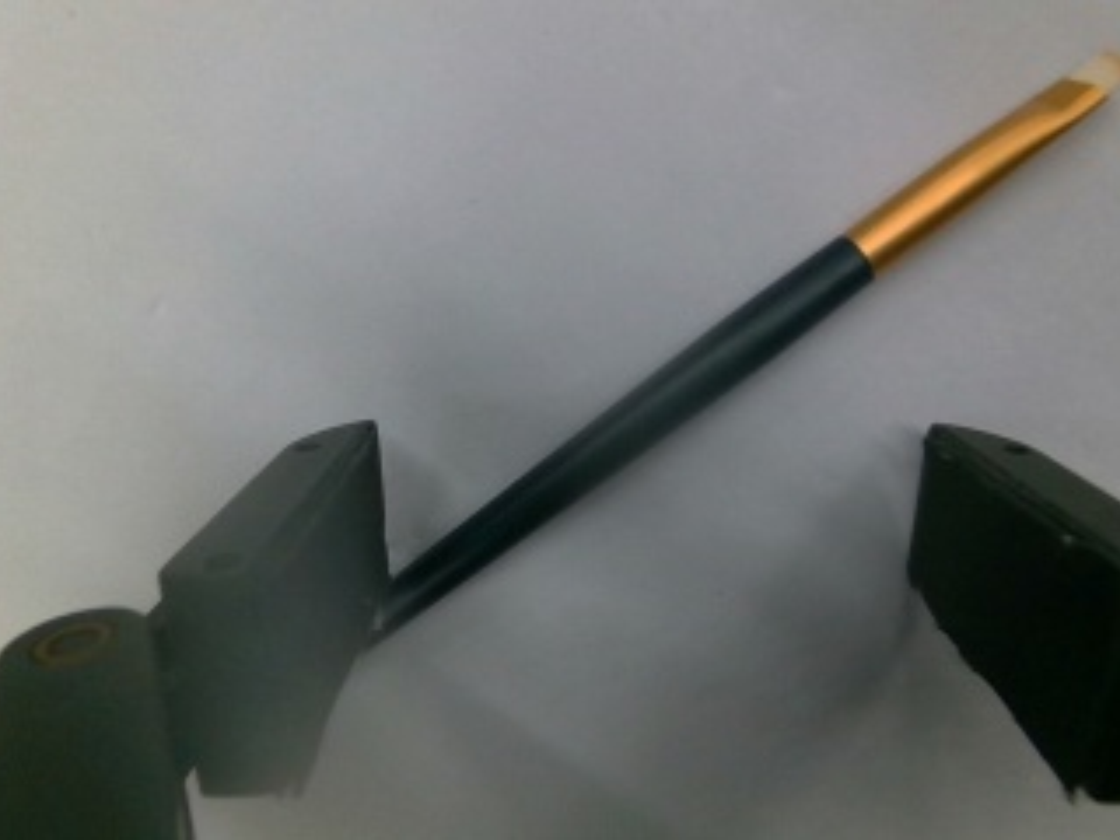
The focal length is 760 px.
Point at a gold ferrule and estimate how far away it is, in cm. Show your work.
Pixel: (992, 155)
Endpoints: (864, 250), (1084, 84)
Apparent size = √((1084 - 864)² + (250 - 84)²) = 276 px
True size ≈ 3.5 cm
Distance = focal length · true size / apparent size = 760 · 3.5 / 276 = 9.6 cm
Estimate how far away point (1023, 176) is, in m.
0.102
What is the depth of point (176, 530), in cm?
11.3
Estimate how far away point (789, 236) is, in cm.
10.5
